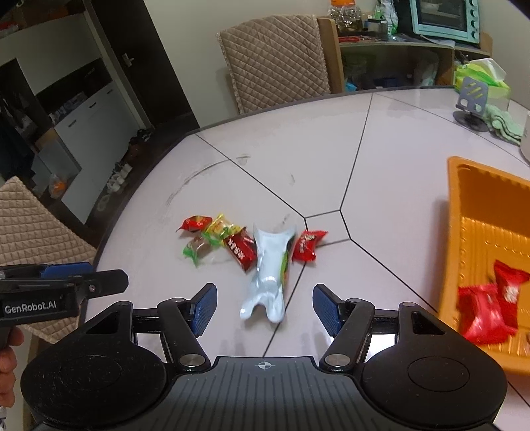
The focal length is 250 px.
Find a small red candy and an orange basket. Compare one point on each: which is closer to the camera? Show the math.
Small red candy: at (304, 247), depth ≈ 25.4 cm
Orange basket: at (473, 211), depth ≈ 22.0 cm
Depths: 22.0 < 25.4
Closer: orange basket
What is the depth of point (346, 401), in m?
0.042
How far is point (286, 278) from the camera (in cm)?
25.9
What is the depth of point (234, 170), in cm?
40.5
